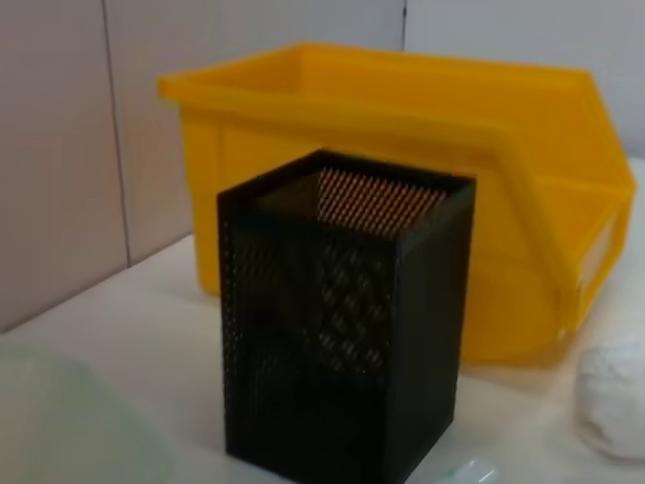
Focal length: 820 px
[request] I'd like the distance from the camera to the paper ball @ (638,396). [cm] Digits only.
[reply] 31.3
[request] I want to know how far the trash can @ (473,139) is from the camera. [cm] Digits only.
[reply] 34.1
[request] Determine whether the pen holder @ (345,345) is positioned at a distance of less than 20 centimeters from the camera.
[reply] No.
[request] Is point (272,231) nearer the camera than point (70,30), or is it the reverse?
[reply] point (272,231)
[request] depth of point (198,295)
[cm] Digits only.
[reply] 46.7
[request] Compute the depth of point (417,227) in camera coordinates. [cm] Digits only.
[reply] 27.0
[request] Give me the depth of point (590,66). [cm] Digits only.
[reply] 74.8
